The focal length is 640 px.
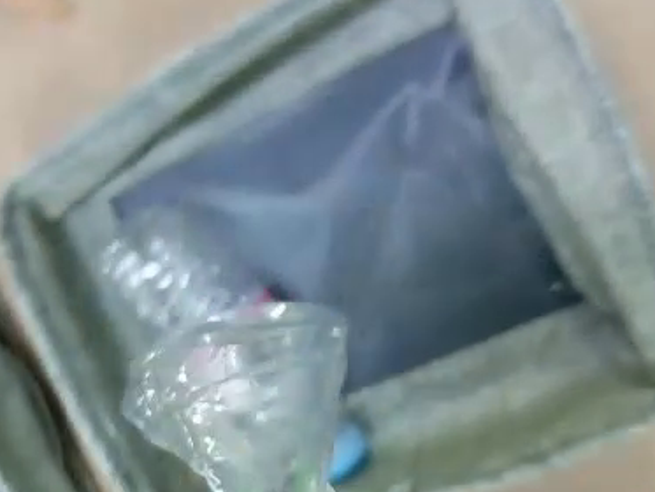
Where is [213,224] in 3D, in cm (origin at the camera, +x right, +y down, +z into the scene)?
(-6.1, -1.2, 34.5)

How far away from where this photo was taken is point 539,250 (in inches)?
12.59

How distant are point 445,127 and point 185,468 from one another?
0.243 meters

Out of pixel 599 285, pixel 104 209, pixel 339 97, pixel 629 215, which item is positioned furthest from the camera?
pixel 104 209

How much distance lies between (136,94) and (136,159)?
0.199 ft

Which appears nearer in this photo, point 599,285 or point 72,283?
point 599,285

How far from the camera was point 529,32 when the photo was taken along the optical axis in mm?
244

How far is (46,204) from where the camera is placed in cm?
32.2

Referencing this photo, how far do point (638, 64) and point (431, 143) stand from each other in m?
0.120

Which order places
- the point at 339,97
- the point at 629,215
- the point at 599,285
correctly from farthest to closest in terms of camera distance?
the point at 339,97, the point at 599,285, the point at 629,215

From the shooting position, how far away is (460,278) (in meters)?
0.330

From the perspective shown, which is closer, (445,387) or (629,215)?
(629,215)

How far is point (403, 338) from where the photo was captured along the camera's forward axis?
0.341 metres

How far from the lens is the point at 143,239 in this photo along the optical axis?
0.316 m

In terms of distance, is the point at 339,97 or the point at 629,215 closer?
the point at 629,215

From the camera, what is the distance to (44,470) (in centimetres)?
36.0

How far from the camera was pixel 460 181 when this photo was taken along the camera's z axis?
320mm

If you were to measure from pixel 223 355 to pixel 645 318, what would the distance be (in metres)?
0.193

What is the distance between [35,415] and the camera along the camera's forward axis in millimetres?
373

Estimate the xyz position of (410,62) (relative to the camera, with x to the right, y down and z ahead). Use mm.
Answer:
(42, -91, 311)

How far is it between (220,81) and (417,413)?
197mm

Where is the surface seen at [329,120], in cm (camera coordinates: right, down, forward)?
(0.2, -6.4, 32.3)

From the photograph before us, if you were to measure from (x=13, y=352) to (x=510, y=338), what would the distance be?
1.009ft
